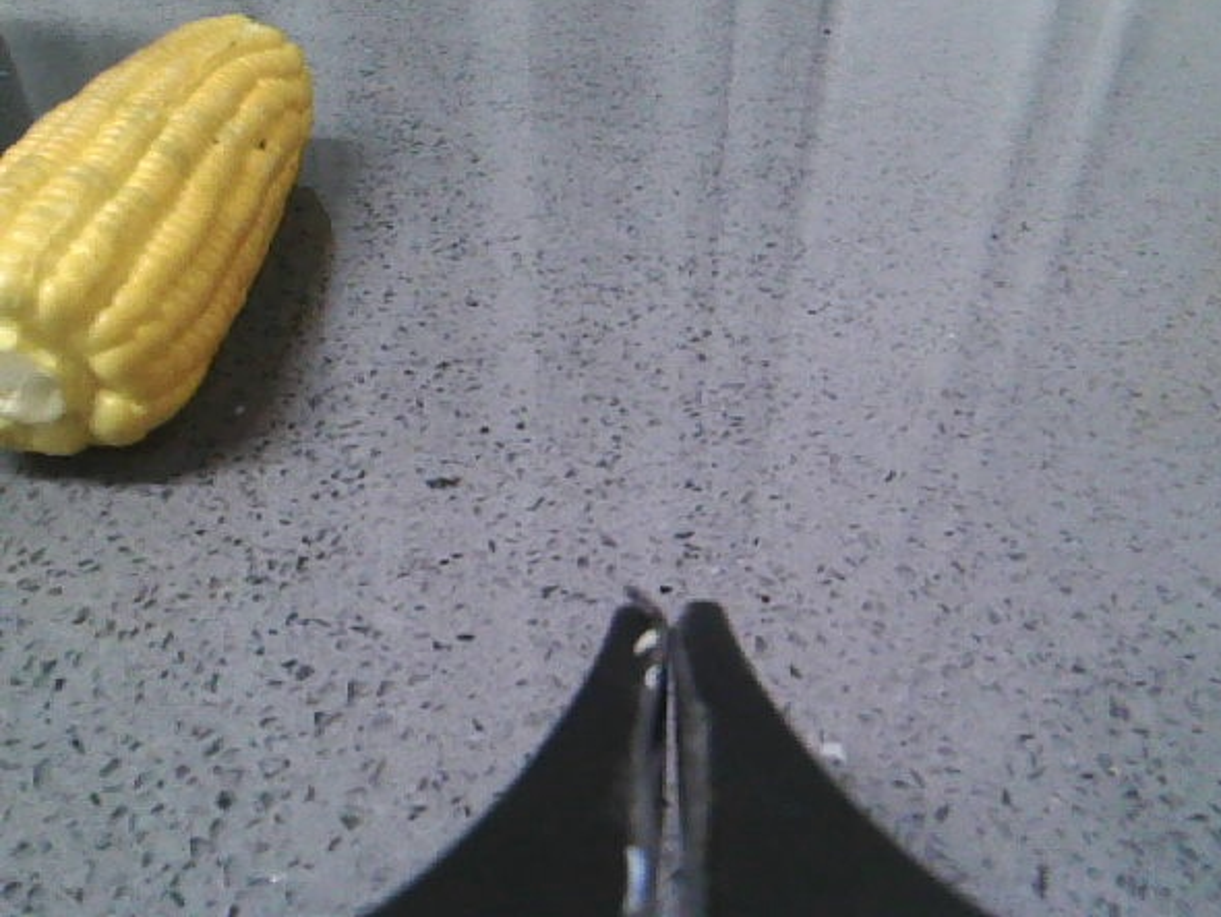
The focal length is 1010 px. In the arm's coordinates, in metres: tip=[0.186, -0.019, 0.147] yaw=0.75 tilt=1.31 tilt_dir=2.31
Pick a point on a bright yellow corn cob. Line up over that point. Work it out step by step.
Bright yellow corn cob: pixel (143, 226)
Going straight down, the gripper lands at: (666, 860)
Gap right in the image ~ -0.095 m
Gap up in the image ~ 0.096 m
Image right, in the arm's axes = (cos(yaw), sin(yaw)) = (cos(0.75), sin(0.75)) = (0.732, 0.682)
Image up, in the arm's axes = (-sin(yaw), cos(yaw)) = (-0.682, 0.732)
Move = gap right * image right + gap up * image up = -0.095 * (0.732, 0.682) + 0.096 * (-0.682, 0.732) = (-0.135, 0.005) m
Goal = tip + move = (0.186, -0.019) + (-0.135, 0.005) = (0.051, -0.014) m
Length of the move = sqrt((-0.135)**2 + 0.005**2) = 0.135 m
Already lined up (within 0.02 m)? 0.135 >= 0.02, so no
